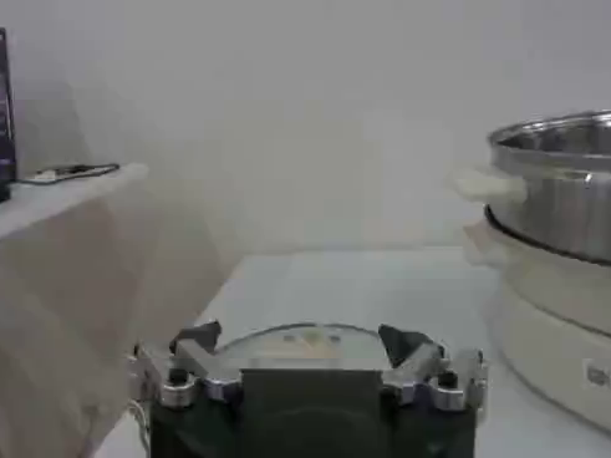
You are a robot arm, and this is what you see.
The camera depth at the spot at pixel (200, 164) is 78 centimetres.
The camera depth at the spot at pixel (423, 306) is 55 centimetres.
The camera depth at the spot at pixel (610, 91) is 60 centimetres.
The camera depth at the spot at pixel (203, 237) is 84 centimetres.
The camera depth at the spot at pixel (304, 275) is 67 centimetres.
The camera depth at the spot at pixel (576, 233) is 30 centimetres.
